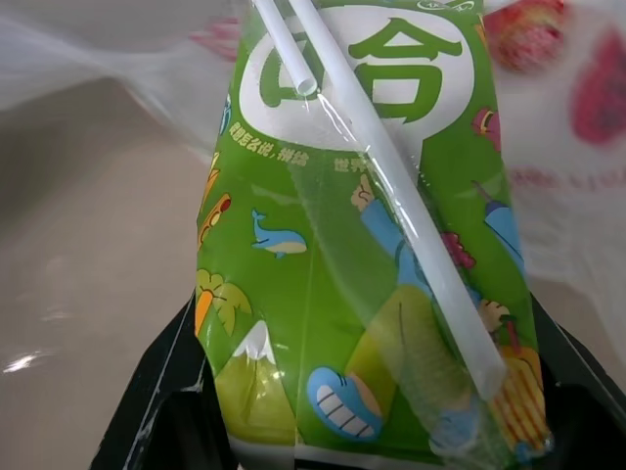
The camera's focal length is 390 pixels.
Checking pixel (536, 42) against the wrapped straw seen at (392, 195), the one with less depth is the wrapped straw seen at (392, 195).
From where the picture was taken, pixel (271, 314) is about sixty millimetres away.
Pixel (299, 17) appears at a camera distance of seventy-eight millimetres.
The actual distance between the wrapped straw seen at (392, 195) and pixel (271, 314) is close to twenty-seven millimetres.
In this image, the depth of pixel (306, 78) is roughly seventy-one millimetres.
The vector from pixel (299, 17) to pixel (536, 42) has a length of one hundred thirty-nine millimetres.
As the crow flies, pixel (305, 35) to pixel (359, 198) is thirty-seven millimetres.
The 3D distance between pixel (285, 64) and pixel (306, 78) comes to six millimetres.
